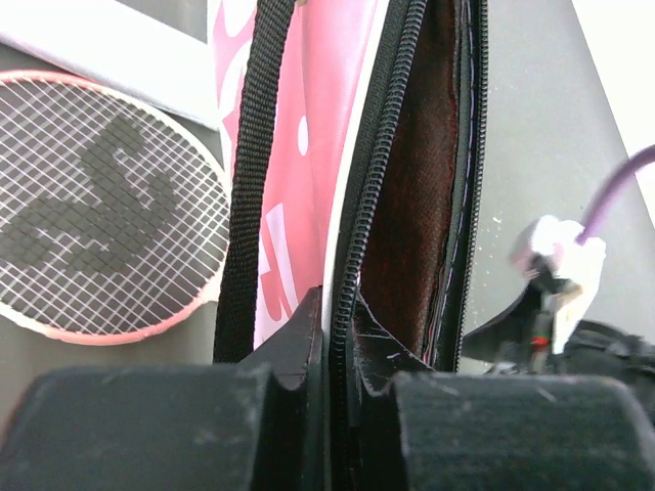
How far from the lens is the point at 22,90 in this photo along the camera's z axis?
321 millimetres

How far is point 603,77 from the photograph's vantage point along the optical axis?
66.9 centimetres

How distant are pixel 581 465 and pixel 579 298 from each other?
25.1cm

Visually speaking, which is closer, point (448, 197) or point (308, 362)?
point (308, 362)

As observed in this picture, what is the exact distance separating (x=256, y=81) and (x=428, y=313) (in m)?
0.091

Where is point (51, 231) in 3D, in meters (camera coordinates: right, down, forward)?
(-0.218, -0.011, 0.307)

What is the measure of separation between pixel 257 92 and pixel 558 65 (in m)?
0.671

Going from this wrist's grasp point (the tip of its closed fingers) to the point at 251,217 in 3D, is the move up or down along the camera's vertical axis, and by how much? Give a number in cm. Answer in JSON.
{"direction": "up", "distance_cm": 2.8}

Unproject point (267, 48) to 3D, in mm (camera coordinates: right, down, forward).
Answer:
(-20, -60, 122)

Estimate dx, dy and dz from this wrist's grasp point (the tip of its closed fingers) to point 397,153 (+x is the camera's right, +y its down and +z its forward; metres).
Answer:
(0.020, -0.049, -0.019)

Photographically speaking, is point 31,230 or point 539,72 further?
point 539,72

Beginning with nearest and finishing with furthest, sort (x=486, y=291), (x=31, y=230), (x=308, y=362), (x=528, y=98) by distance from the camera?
(x=308, y=362)
(x=31, y=230)
(x=486, y=291)
(x=528, y=98)

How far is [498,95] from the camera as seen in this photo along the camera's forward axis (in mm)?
549

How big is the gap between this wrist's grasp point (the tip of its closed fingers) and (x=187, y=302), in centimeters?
22.0

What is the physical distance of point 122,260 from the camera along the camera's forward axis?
1.053ft

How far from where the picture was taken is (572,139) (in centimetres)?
59.4

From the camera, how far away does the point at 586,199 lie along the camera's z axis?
576 millimetres

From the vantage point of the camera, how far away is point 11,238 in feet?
0.972

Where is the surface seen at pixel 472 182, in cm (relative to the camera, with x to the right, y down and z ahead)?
(4.4, -2.0, 12.7)

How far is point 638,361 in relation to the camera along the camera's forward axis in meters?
0.251

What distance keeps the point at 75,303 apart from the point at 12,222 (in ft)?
0.251

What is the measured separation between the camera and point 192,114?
36.0 centimetres

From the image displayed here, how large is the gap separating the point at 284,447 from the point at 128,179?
34.5 cm

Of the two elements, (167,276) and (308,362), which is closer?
(308,362)

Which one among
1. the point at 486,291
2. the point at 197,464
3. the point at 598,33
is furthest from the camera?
the point at 598,33

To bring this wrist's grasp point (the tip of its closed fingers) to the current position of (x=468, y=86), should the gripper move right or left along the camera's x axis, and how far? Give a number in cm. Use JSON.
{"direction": "right", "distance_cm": 4.1}

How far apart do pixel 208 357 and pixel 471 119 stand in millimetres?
287
